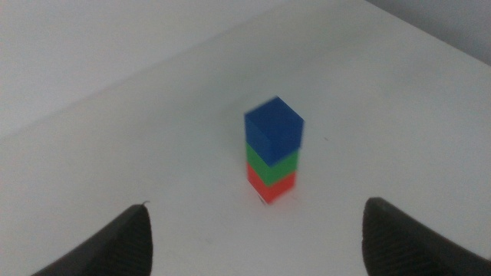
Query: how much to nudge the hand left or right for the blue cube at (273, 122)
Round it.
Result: right 3 cm
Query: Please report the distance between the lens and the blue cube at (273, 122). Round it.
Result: around 40 cm
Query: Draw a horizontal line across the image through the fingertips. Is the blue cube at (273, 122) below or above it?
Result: above
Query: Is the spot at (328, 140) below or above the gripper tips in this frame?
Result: above
